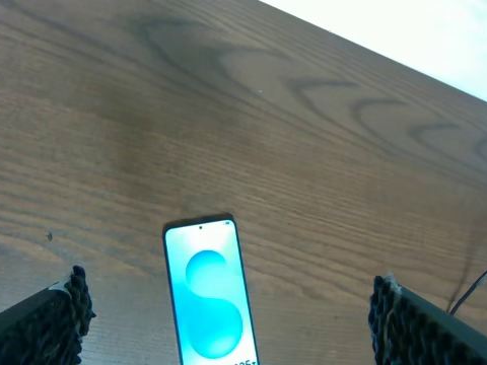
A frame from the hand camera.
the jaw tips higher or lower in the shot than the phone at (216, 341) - Higher.
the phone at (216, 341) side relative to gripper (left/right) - Left.
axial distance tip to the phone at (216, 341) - 5.6 in.
